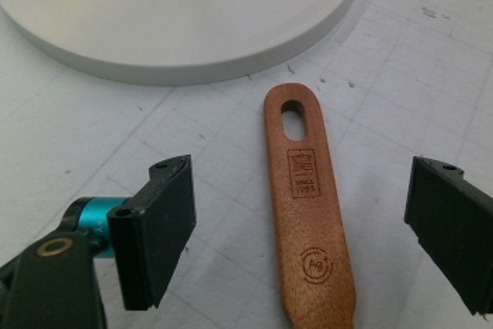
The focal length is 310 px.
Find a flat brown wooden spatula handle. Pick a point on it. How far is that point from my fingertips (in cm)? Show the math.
Where the fingertips would meet: pixel (297, 180), depth: about 11.4 cm
Flat brown wooden spatula handle: pixel (308, 224), depth: about 11.0 cm
Forward = object depth - fingertip depth = 11.0 - 11.4 = -0.4 cm
Right of the fingertips: about 0.4 cm
Down from the fingertips: about 1.6 cm
Straight-line distance = sqrt(forward^2 + right^2 + down^2) = sqrt((-0.4)^2 + 0.4^2 + 1.6^2) = 1.7 cm
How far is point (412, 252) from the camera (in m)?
0.114
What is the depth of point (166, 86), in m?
0.141
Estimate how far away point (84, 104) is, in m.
0.135
